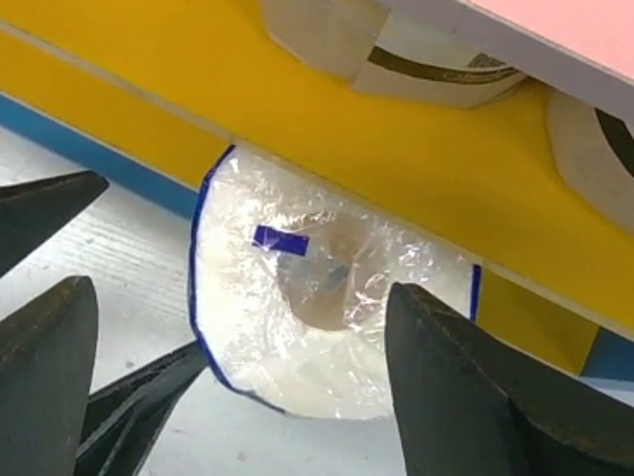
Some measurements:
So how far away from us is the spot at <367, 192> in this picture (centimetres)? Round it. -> 24 cm
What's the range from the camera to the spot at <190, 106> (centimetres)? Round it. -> 24 cm
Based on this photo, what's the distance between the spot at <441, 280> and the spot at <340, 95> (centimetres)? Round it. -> 7 cm
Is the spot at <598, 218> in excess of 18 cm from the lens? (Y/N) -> Y
